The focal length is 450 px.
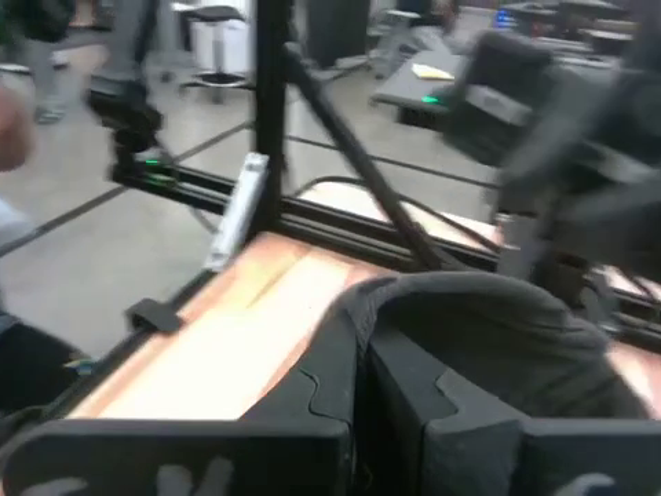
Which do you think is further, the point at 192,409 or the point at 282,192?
the point at 282,192

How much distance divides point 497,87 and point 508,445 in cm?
20.7

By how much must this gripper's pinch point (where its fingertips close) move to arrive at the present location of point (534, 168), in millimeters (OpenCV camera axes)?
(65, -47, 49)

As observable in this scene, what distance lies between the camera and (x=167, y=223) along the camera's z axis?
213.3cm

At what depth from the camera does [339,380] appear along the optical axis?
0.228 feet

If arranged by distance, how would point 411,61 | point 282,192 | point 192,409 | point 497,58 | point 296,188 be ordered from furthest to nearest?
point 411,61, point 296,188, point 282,192, point 192,409, point 497,58

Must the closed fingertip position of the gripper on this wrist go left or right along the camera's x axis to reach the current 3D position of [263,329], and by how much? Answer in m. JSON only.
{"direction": "left", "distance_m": 0.075}

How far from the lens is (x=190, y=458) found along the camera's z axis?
1.38 inches

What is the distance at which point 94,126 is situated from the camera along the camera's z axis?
306.6cm

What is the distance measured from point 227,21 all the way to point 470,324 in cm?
396.3

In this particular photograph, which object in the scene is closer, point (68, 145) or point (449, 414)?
point (449, 414)

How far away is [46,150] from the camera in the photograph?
267.8 centimetres

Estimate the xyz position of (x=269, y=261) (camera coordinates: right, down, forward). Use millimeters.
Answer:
(-77, 16, 551)

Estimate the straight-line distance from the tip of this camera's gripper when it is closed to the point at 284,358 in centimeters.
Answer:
33.1

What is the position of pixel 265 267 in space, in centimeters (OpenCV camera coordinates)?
(-8.0, 2.4, 53.8)

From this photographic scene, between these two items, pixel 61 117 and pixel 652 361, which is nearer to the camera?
pixel 652 361

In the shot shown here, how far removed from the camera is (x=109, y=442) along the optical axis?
0.113 feet

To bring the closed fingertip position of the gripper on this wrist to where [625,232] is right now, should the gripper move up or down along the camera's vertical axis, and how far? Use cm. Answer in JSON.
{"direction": "up", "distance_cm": 2.5}

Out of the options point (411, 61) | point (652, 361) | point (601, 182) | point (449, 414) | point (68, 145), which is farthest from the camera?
point (68, 145)

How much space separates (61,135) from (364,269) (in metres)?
3.071

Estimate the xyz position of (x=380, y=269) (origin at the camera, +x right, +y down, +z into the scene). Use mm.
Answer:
(61, 26, 556)

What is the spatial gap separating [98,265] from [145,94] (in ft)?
4.727

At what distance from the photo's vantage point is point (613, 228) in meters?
0.170

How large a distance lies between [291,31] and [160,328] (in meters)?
0.332

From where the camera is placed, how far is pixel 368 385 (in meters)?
0.087

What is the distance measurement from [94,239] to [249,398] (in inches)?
74.47

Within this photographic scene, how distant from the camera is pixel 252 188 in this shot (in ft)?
1.797
